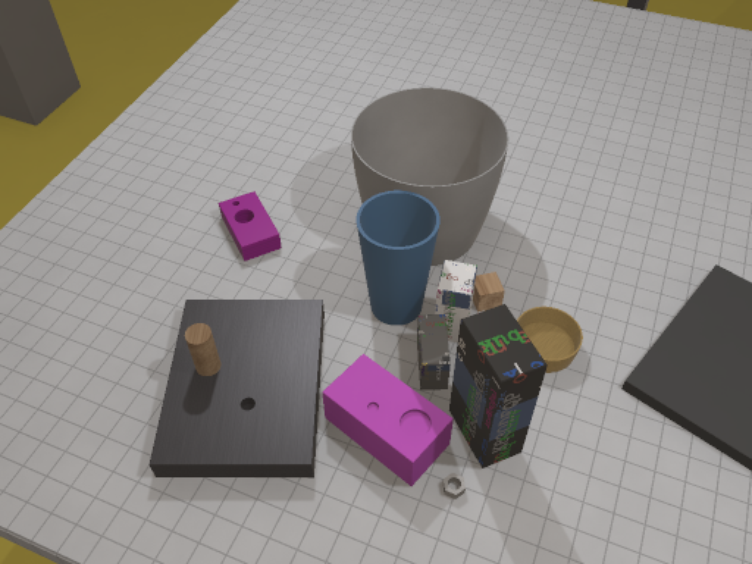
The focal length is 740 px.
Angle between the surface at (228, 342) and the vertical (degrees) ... 90°
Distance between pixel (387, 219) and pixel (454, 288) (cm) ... 8.8 cm
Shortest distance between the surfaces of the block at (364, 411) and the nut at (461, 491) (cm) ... 1.7 cm
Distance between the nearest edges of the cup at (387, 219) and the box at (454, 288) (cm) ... 1.0 cm
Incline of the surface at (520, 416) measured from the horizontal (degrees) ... 90°
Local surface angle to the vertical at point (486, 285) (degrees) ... 89°
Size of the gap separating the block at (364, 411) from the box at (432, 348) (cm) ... 2.4 cm
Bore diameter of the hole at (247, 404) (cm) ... 1.2 cm
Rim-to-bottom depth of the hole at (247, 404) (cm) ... 1.0 cm
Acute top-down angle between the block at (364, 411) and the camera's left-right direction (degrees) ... 41°
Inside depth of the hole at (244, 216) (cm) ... 1.5 cm
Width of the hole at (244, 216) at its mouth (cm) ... 2.0 cm
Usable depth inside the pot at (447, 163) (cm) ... 11.7 cm
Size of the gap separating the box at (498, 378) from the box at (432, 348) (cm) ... 1.9 cm
